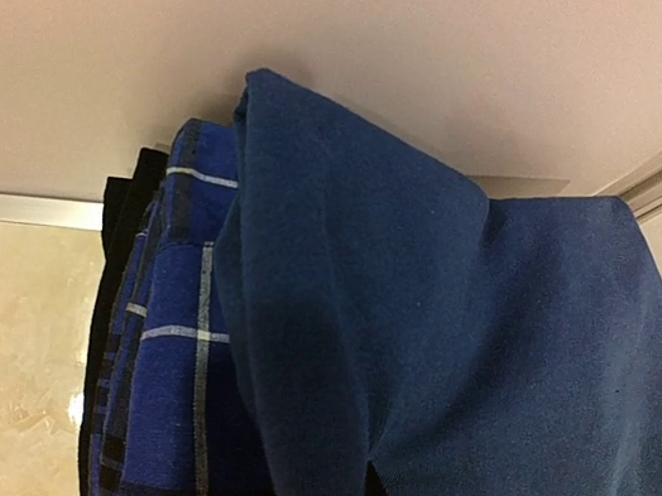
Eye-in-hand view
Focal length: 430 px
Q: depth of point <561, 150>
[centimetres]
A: 24.2cm
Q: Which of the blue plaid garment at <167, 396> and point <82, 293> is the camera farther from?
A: Point <82, 293>
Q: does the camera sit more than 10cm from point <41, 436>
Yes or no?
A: Yes
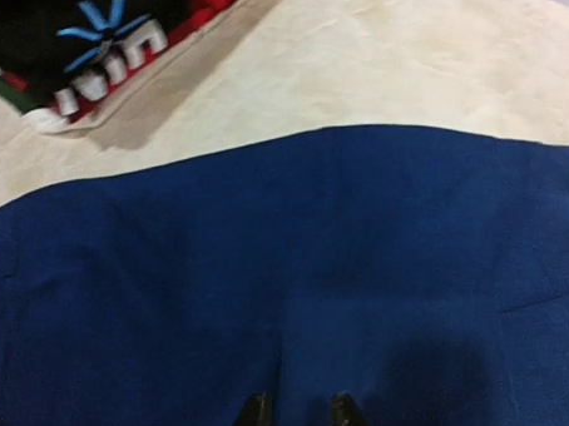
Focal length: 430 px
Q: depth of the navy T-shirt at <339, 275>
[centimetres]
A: 17.7cm
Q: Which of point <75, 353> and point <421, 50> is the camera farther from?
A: Point <421, 50>
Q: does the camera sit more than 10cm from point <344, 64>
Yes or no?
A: Yes
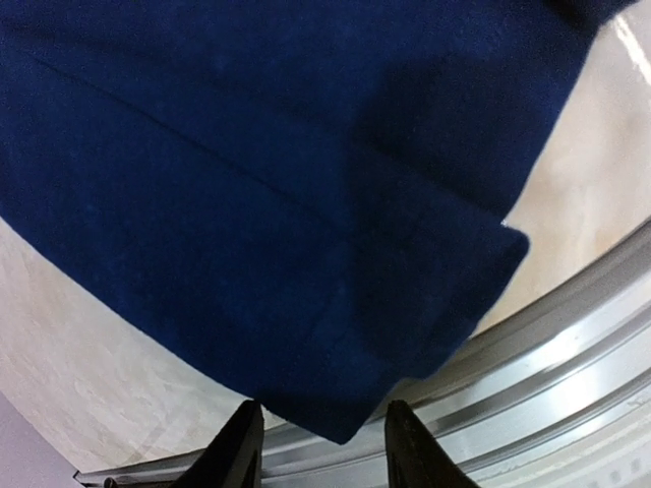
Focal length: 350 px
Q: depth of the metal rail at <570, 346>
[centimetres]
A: 7.5cm
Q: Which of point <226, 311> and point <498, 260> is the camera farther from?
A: Point <226, 311>
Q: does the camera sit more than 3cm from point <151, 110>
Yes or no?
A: Yes
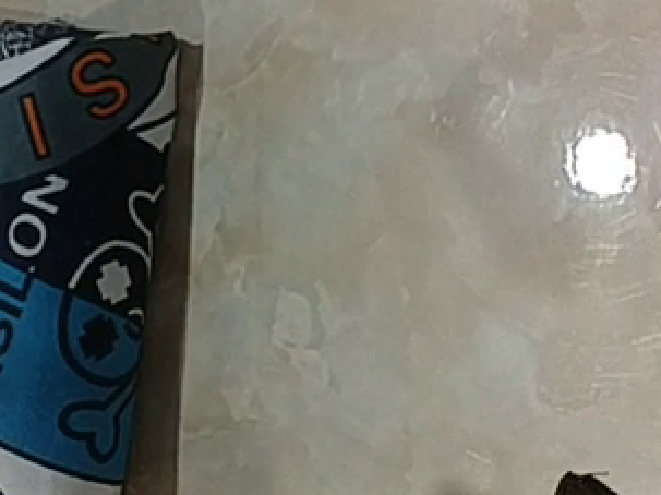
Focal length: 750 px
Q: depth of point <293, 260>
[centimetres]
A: 21.5cm
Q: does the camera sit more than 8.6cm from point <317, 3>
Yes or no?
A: Yes
